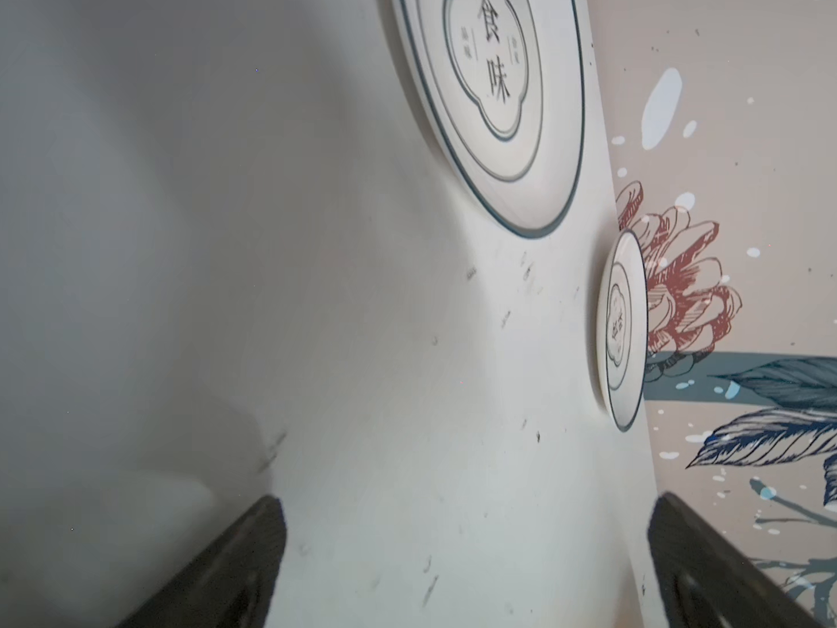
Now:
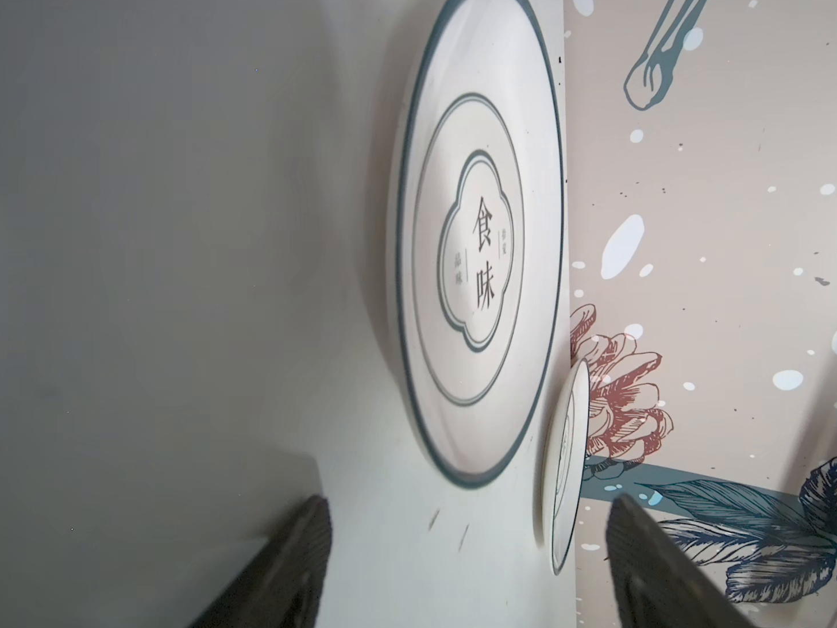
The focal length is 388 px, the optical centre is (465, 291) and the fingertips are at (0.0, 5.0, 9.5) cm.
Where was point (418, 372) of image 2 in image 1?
[436, 98]
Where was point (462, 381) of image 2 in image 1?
[485, 152]
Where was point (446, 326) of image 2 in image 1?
[459, 86]
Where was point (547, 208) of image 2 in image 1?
[563, 46]
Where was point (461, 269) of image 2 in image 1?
[468, 44]
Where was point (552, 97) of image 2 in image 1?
out of view
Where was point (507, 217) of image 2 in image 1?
[516, 28]
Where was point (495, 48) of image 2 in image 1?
out of view
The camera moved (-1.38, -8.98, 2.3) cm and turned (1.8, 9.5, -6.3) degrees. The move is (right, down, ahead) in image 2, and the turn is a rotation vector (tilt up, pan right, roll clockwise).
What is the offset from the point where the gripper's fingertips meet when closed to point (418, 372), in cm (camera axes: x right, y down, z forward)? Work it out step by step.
In image 1: (436, 98)
Lens distortion: small
Without the rotation = (436, 98) rotated by (-1.8, -9.5, 6.3) degrees = (392, 103)
Parallax in y = 103 − 372 = -269 px
Pixels from centre = 103 − 291 = -188 px
Depth = (focal length × move down − pixels from centre × move ahead) ÷ parallax = (388 × (-8.98) − (-188) × 2.3) ÷ (-269) = (-3484.24 − (-432.4)) ÷ (-269) = -3051.84 ÷ (-269) = 11.3 cm
Right of the camera ≈ -1.4 cm
Down from the camera ≈ 2.2 cm
Offset = (right, down, depth) − fingertips = (-1.4, 2.2, 11.3) − (0.0, 5.0, 9.5) = (-1.4, -2.8, 1.8) cm
Between the fingers? no
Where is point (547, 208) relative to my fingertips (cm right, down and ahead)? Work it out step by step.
In image 1: (563, 46)
Lens distortion: small
Without the rotation = (563, 46) rotated by (-1.8, -9.5, 6.3) degrees = (520, 78)
Parallax in y = 78 − 208 = -130 px
Pixels from centre = 78 − 291 = -213 px
Depth = (focal length × move down − pixels from centre × move ahead) ÷ parallax = (388 × (-8.98) − (-213) × 2.3) ÷ (-130) = (-3484.24 − (-489.9)) ÷ (-130) = -2994.34 ÷ (-130) = 23.0 cm
Right of the camera ≈ 4.9 cm
Down from the camera ≈ -4.6 cm
Offset = (right, down, depth) − fingertips = (4.9, -4.6, 23.0) − (0.0, 5.0, 9.5) = (4.9, -9.6, 13.5) cm
Between the fingers? no
